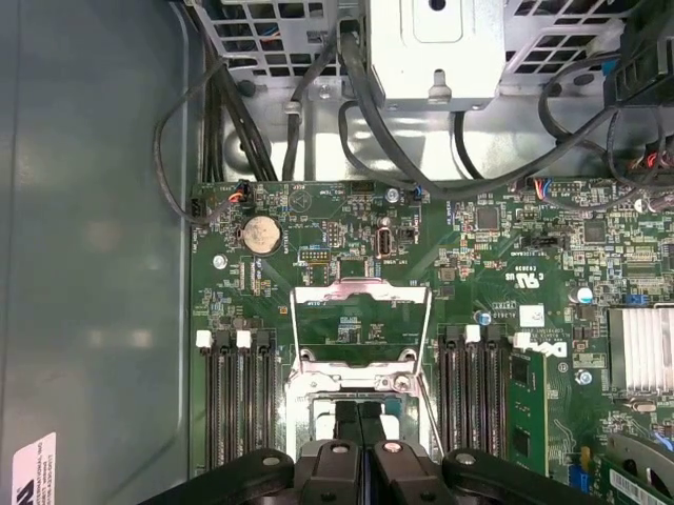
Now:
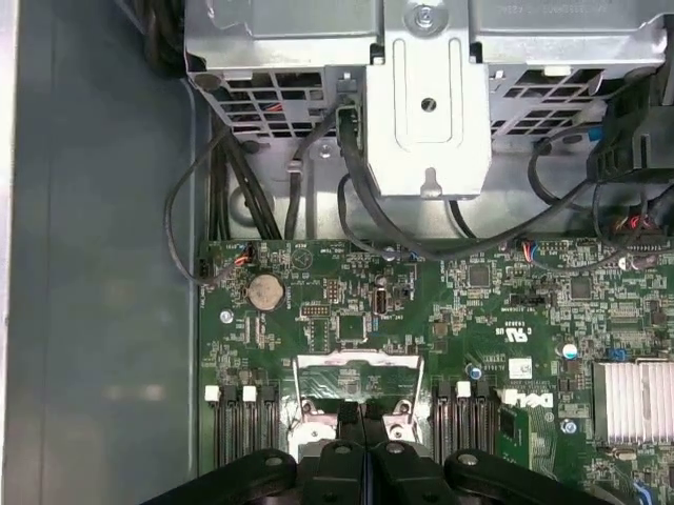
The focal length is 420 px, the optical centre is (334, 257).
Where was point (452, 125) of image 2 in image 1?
[462, 23]
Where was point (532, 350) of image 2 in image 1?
[544, 297]
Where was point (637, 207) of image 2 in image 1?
[654, 145]
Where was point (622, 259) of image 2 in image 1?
[638, 201]
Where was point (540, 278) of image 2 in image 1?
[552, 220]
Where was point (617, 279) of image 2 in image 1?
[633, 222]
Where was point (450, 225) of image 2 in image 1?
[456, 169]
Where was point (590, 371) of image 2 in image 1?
[605, 319]
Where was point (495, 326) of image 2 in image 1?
[505, 271]
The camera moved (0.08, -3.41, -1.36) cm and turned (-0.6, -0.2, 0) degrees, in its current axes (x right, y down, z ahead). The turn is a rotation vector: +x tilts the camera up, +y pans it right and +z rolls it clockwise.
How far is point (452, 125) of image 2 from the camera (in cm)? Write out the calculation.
Same point in image 1: (462, 23)
Lens distortion: small
Corrected for the turn = (462, 23) rotated by (0.6, 0.2, 0) degrees = (464, 17)
Shift in y = 17 - 125 = -108 px
Pixels from centre = 17 - 257 = -240 px
Depth = (focal length * move down - pixels from centre * move ahead) / shift = (420 * (-3.41) - (-240) * (-1.36)) / (-108) = (-1432.2 - 326.4) / (-108) = -1758.6 / (-108) = 16.3 cm
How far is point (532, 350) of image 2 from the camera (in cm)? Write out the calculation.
Same point in image 1: (544, 297)
Lens distortion: small
Corrected for the turn = (544, 297) rotated by (0.6, 0.2, 0) degrees = (546, 293)
Shift in y = 293 - 350 = -57 px
Pixels from centre = 293 - 257 = 36 px
Depth = (focal length * move down - pixels from centre * move ahead) / shift = (420 * (-3.41) - 36 * (-1.36)) / (-57) = (-1432.2 - (-48.96)) / (-57) = -1383.24 / (-57) = 24.3 cm
